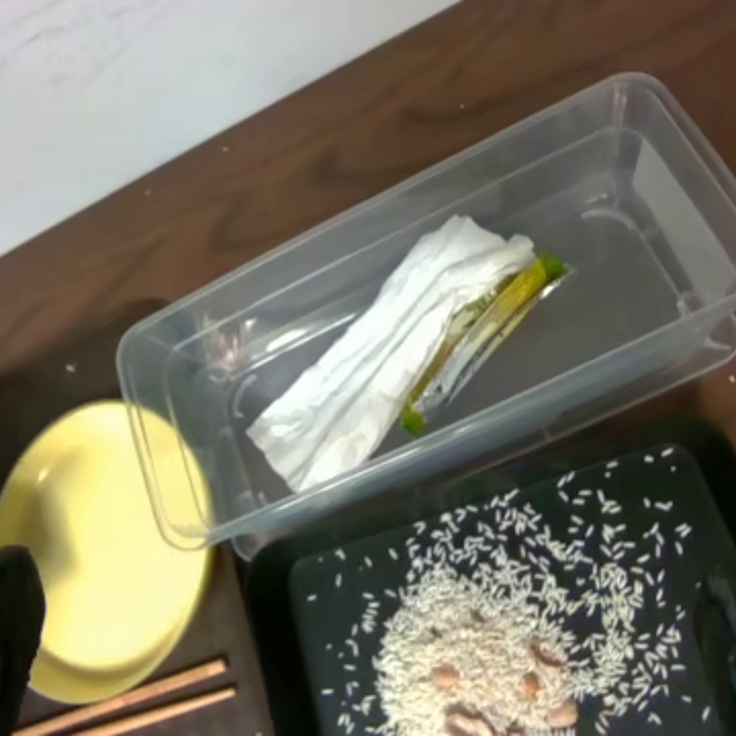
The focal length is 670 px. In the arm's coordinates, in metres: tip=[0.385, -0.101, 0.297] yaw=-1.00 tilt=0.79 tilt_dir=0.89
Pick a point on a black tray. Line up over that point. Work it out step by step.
Black tray: pixel (696, 477)
Where the gripper would land: (526, 589)
Offset right in the image ≈ 0.093 m
Offset up in the image ≈ 0.058 m
Image right, in the arm's axes = (cos(yaw), sin(yaw)) = (cos(-1.00), sin(-1.00)) = (0.540, -0.841)
Image up, in the arm's axes = (-sin(yaw), cos(yaw)) = (0.841, 0.540)
Move = offset right × image right + offset up × image up = 0.093 × (0.540, -0.841) + 0.058 × (0.841, 0.540) = (0.099, -0.047) m
Goal = tip + move = (0.385, -0.101) + (0.099, -0.047) = (0.484, -0.148) m
Distance to move = √(0.099² + (-0.047)²) = 0.110 m
Lined up already (within 0.02 m)? 0.110 ≥ 0.02, so no
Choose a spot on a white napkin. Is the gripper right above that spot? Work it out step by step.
White napkin: pixel (317, 430)
Where the gripper would land: (526, 589)
Offset right in the image ≈ -0.118 m
Offset up in the image ≈ 0.092 m
Image right, in the arm's axes = (cos(yaw), sin(yaw)) = (cos(-1.00), sin(-1.00)) = (0.540, -0.841)
Image up, in the arm's axes = (-sin(yaw), cos(yaw)) = (0.841, 0.540)
Move = offset right × image right + offset up × image up = -0.118 × (0.540, -0.841) + 0.092 × (0.841, 0.540) = (0.014, 0.149) m
Goal = tip + move = (0.385, -0.101) + (0.014, 0.149) = (0.399, 0.048) m
Distance to move = √(0.014² + 0.149²) = 0.150 m
Lined up (within 0.02 m)? 0.150 ≥ 0.02, so no
